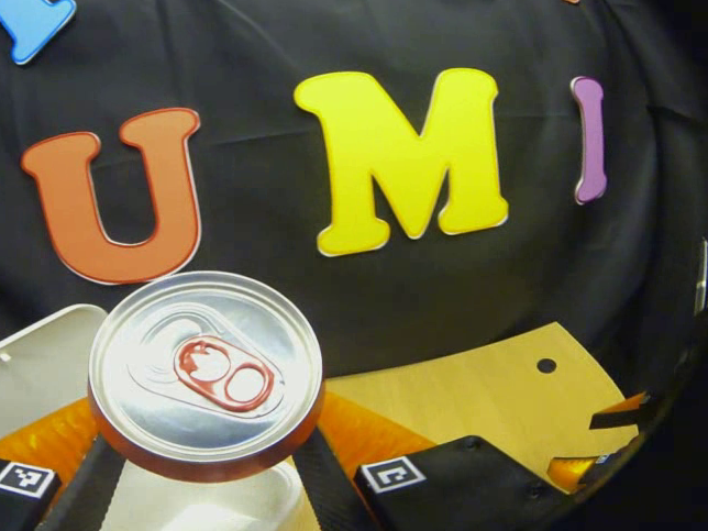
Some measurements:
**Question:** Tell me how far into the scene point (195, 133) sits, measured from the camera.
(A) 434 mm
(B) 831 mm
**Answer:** (A)

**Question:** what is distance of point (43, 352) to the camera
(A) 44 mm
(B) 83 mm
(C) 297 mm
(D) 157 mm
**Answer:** (D)

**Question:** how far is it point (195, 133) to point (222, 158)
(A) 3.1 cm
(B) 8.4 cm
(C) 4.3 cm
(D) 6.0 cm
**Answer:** (D)

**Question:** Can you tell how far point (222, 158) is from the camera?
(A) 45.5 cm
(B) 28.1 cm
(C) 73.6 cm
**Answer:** (A)

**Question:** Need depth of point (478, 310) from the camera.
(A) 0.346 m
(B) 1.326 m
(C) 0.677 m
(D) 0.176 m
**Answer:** (C)

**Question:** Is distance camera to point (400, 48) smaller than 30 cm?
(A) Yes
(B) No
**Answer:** (B)

